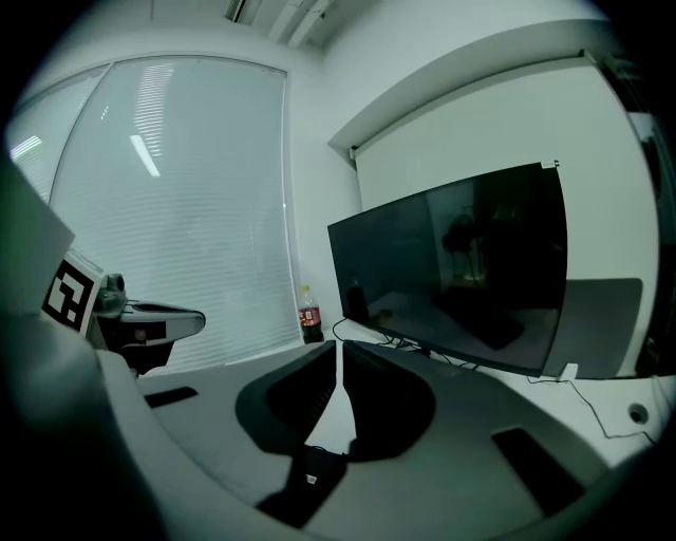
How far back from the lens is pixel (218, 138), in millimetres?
About 499 millimetres.
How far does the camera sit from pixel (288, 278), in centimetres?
About 71.9 centimetres.
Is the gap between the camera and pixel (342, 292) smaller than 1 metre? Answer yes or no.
Yes.
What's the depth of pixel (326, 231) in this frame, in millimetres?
About 802 millimetres.
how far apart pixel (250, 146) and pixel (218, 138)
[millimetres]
About 159 millimetres.
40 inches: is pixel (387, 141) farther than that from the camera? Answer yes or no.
No.
